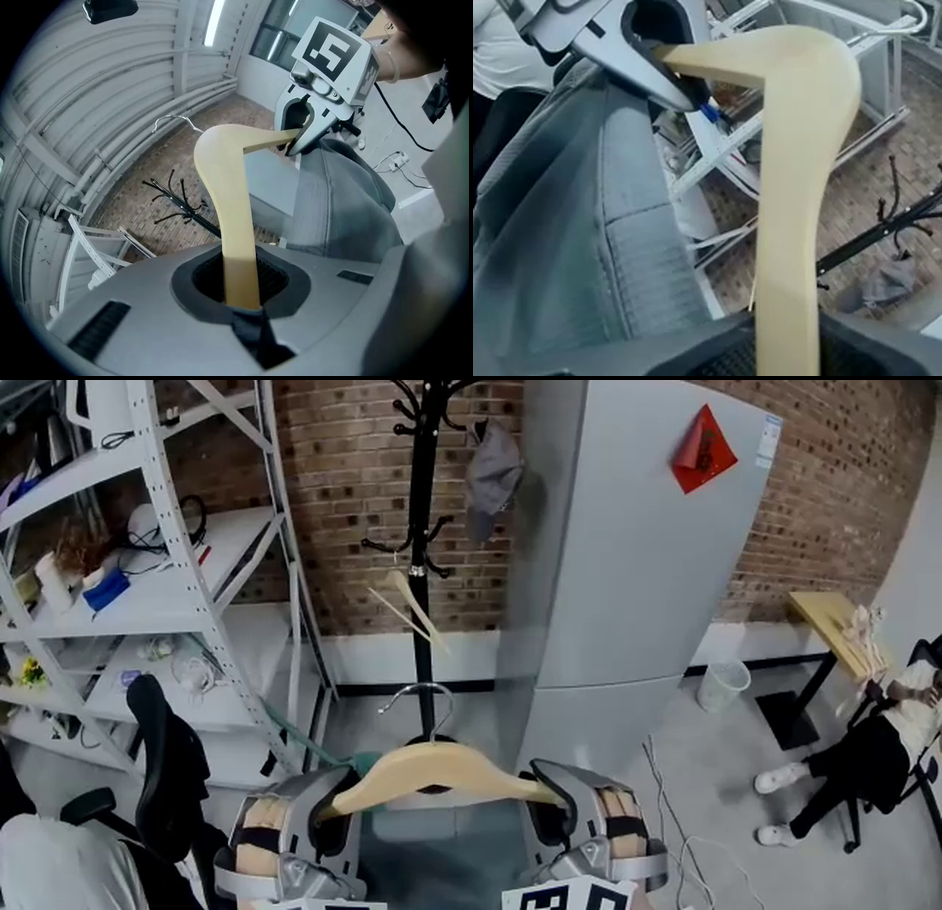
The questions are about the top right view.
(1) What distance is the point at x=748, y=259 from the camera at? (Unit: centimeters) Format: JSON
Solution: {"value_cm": 132.9}
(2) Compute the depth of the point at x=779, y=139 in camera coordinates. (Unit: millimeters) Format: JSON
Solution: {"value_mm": 101}
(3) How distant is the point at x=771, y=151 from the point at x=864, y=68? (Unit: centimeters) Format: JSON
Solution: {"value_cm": 125.4}
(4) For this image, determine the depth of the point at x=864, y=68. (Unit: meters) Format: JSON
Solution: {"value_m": 0.907}
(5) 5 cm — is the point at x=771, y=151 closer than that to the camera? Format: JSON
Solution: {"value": false}
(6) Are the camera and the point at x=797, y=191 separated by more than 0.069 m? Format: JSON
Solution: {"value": true}
